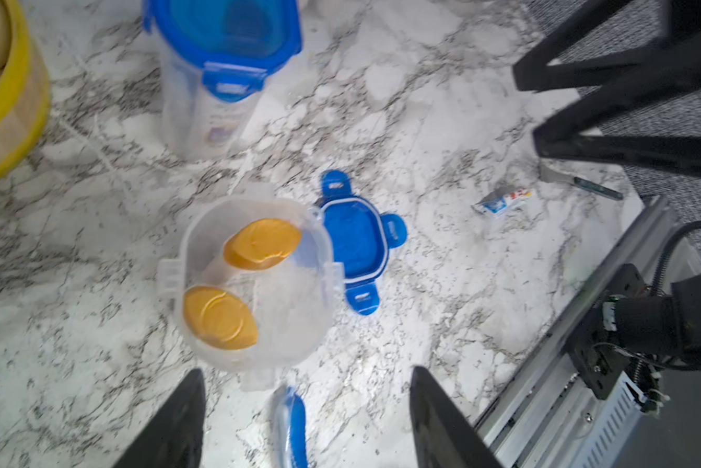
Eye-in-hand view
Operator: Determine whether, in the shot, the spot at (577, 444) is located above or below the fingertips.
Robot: below
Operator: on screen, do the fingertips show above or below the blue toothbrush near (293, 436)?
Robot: above
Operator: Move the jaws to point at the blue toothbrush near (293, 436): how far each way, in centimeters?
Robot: 0.6 cm to the left, then 18.7 cm down
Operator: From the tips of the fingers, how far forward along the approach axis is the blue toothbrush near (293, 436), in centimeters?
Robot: about 9.2 cm
